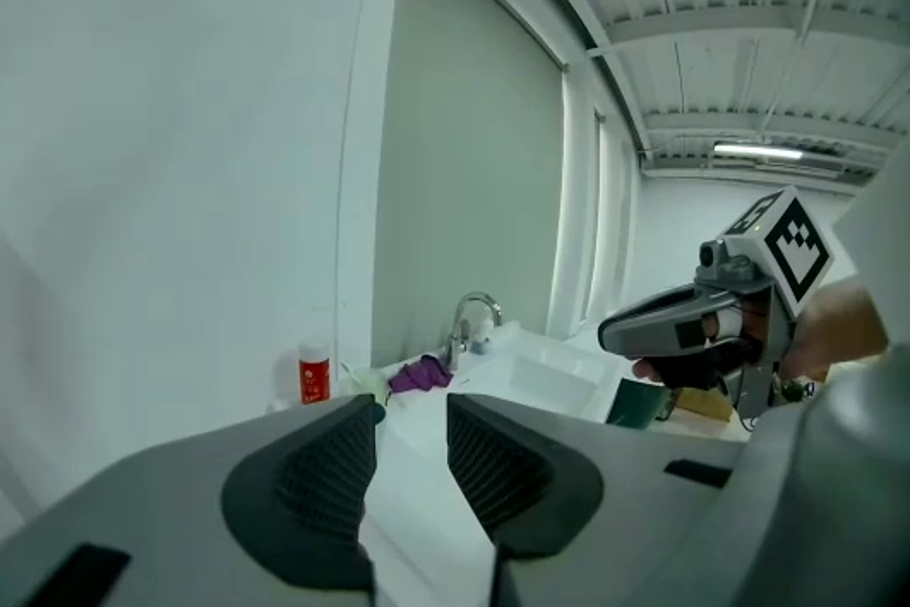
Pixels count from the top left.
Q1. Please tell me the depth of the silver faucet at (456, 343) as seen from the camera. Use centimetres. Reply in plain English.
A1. 74.6 cm, roughly.

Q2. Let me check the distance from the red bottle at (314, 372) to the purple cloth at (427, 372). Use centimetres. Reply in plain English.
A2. It's about 33.0 cm.

